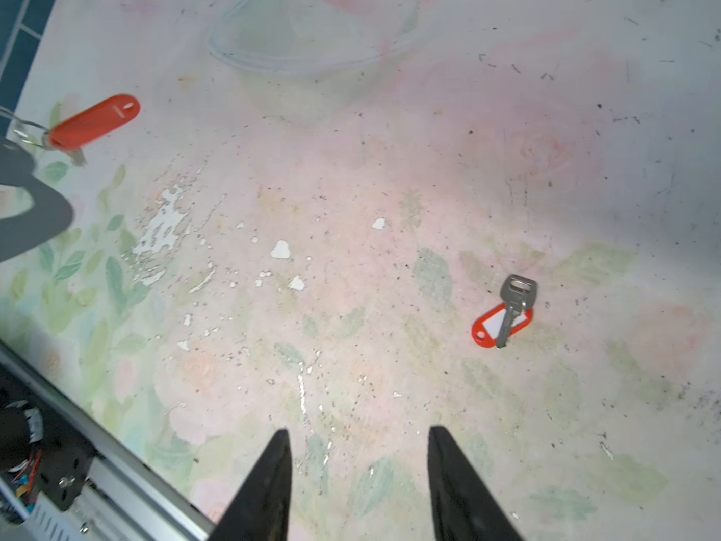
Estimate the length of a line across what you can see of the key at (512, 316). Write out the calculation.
Actual size ≈ 5.2 cm
Edges: (505, 345), (522, 277)
Apparent size = √((522 − 505)² + (345 − 277)²) = 70 px
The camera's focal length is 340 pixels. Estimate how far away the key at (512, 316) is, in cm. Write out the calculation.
Distance = focal length × actual size ÷ apparent size = 340 × 5.2 ÷ 70 = 25.3 cm
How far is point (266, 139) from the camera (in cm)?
35.4
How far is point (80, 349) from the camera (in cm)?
40.2
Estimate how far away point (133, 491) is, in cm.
35.7
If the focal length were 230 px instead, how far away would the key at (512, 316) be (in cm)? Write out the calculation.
Distance = focal length × actual size ÷ apparent size = 230 × 5.2 ÷ 70 = 17.1 cm
